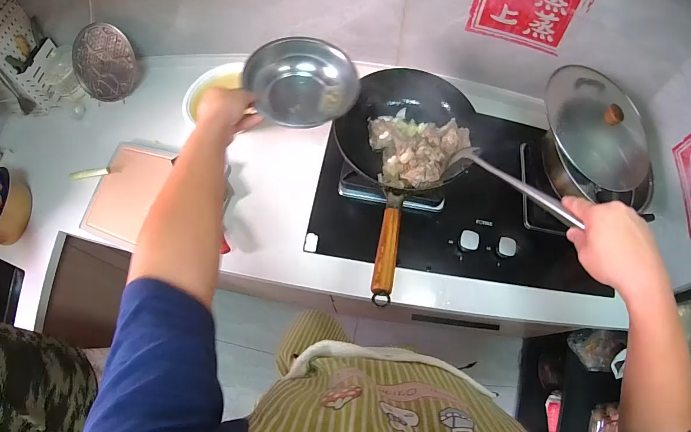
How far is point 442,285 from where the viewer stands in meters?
1.181

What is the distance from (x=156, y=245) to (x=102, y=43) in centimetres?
88.4

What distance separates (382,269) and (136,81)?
0.918 metres

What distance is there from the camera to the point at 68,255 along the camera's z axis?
80.9cm

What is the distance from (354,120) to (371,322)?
947mm

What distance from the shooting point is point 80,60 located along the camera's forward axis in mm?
810

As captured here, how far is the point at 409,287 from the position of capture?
1.177 metres

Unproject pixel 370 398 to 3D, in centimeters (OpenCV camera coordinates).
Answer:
(2.2, 16.1, 28.8)

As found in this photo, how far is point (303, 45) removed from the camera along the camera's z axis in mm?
580

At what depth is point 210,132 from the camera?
0.404m

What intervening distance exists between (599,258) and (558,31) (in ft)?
2.046

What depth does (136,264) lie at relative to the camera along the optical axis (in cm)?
31.6

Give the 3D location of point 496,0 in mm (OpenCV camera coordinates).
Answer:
(323, -467, 623)

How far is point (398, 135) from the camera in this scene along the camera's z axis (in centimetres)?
74.2

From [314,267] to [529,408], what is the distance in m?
1.128

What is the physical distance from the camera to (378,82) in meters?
0.715

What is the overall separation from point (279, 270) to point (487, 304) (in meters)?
0.707

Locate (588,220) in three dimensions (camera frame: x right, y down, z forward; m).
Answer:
(0.261, 0.001, 0.324)
